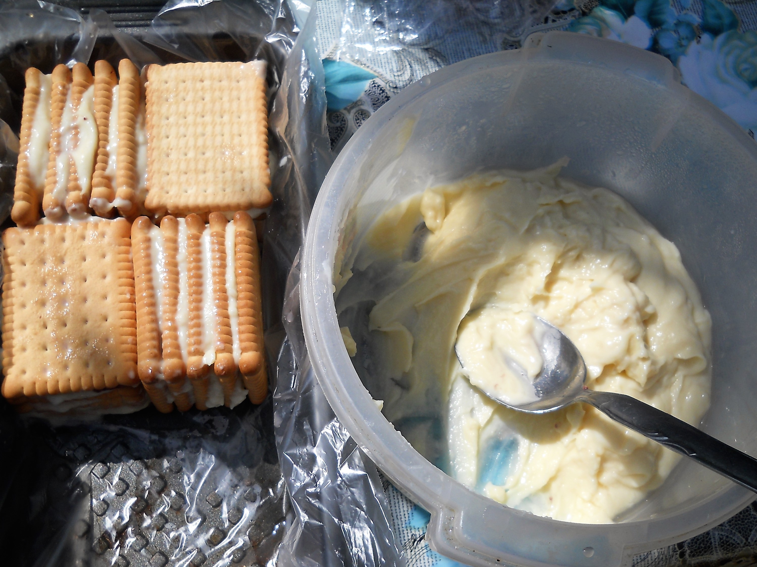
Q1. Tell me how far it is between the golden brown biscuit located at (170, 317) and the perforated biscuit surface located at (207, 137).
a. 0.114 m b. 0.048 m c. 0.074 m d. 0.031 m
A1. c.

Q2. Estimate the camera's range to the golden brown biscuit located at (170, 317).
a. 0.269 m b. 0.492 m c. 0.147 m d. 0.080 m
A2. a.

Q3. please estimate depth for pixel (550, 118)
a. 0.424 m b. 0.275 m c. 0.652 m d. 1.005 m
A3. b.

